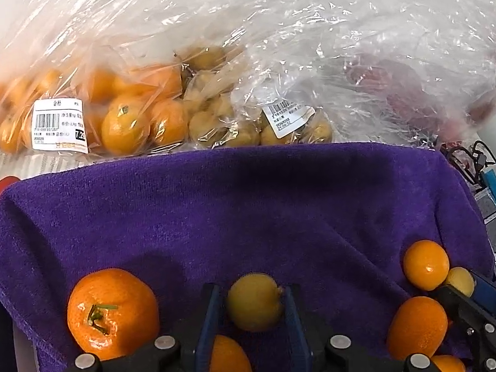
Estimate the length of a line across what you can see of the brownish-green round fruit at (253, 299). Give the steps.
Physical size ≈ 2.7 cm
Edges: (252, 273), (256, 332)
Size in the image = sqrt((256 - 252)^2 + (332 - 273)^2) = 59 px
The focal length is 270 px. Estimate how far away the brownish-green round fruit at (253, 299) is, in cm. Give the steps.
Distance = focal length * physical size / size in the image = 270 * 2.7 / 59 = 12.4 cm
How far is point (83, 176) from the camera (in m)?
0.115
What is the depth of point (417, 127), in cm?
19.6
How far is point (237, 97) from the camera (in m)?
0.144
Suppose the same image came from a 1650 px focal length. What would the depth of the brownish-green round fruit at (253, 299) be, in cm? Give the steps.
Distance = focal length * physical size / size in the image = 1650 * 2.7 / 59 = 75.5 cm
